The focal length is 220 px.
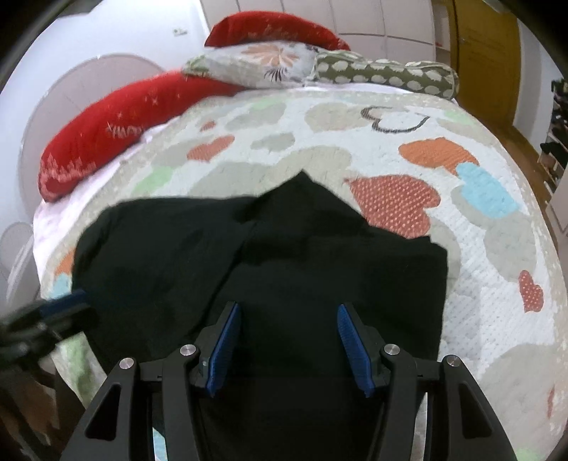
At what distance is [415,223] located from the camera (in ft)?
0.52

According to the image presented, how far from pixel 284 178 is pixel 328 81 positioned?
48.8 cm

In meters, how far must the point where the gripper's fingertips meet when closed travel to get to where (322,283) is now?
0.03

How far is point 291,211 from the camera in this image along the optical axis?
16.8cm

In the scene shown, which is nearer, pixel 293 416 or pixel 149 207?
pixel 293 416

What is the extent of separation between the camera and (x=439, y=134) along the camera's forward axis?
0.769 ft

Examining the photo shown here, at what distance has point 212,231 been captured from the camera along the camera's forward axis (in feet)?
0.56

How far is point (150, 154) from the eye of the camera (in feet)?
1.31

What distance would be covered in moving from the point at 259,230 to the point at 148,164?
38.7 cm

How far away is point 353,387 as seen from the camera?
0.10 metres

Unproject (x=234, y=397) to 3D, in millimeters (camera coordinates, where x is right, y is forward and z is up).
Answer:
(-28, 98, -80)

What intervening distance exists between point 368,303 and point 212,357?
9.1cm

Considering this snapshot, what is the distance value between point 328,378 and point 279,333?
0.04 meters

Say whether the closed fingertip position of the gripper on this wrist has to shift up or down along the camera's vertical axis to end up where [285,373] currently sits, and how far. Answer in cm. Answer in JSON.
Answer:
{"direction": "down", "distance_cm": 3.0}

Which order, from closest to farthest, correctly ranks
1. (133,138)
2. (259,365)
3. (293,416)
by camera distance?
(293,416) < (259,365) < (133,138)

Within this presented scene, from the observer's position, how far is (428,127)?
25.0cm

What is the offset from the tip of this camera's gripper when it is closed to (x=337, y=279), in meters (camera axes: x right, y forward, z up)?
(0.031, 0.002, 0.019)

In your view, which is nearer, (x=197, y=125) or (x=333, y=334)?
(x=333, y=334)

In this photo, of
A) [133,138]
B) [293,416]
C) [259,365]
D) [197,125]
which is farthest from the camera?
[133,138]

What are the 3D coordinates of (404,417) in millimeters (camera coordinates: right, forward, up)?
(33, 41, -46)

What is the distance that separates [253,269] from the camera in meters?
0.14

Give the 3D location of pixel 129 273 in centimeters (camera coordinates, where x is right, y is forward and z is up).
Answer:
(-14.4, 16.4, -2.0)

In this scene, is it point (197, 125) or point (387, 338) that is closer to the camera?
point (387, 338)

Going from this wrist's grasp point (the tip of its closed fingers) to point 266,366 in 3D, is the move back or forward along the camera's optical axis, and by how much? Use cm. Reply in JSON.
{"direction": "back", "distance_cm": 2.0}

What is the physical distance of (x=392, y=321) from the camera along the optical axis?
112 millimetres

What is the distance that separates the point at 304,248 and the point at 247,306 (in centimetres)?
5.4
